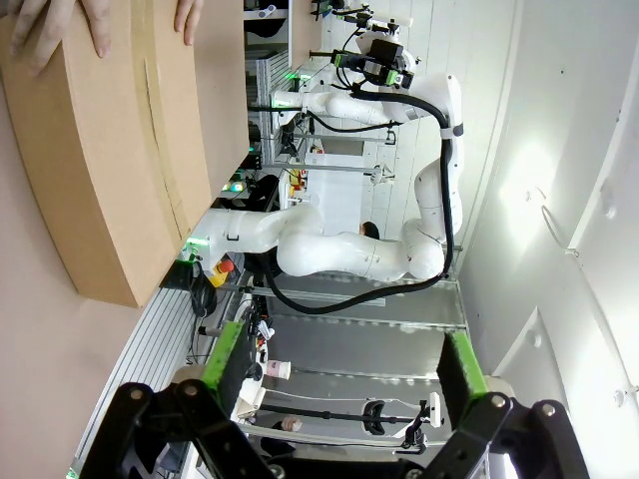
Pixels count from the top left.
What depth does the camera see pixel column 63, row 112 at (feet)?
0.8 feet
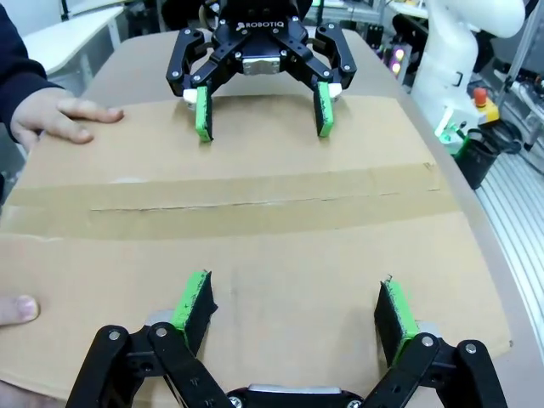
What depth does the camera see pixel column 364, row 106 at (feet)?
0.8 feet
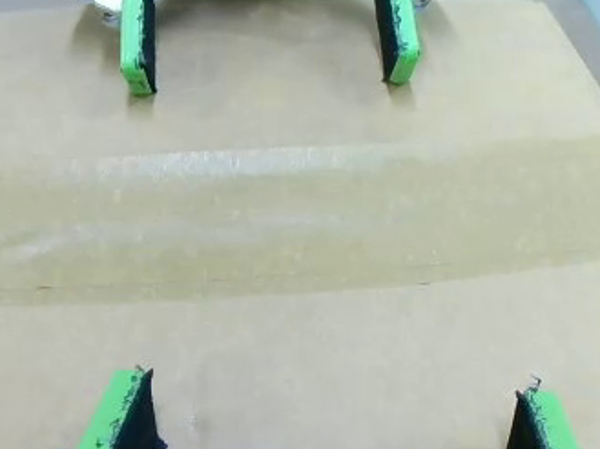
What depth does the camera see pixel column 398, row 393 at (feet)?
0.5 feet
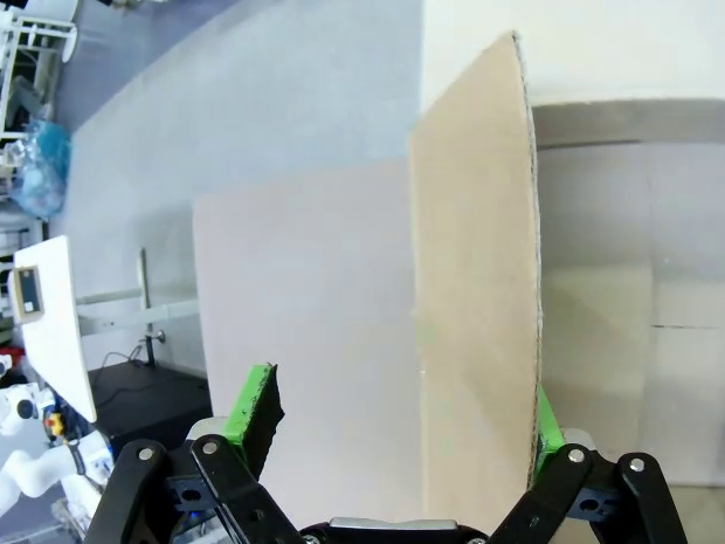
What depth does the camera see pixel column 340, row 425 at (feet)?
1.3 feet
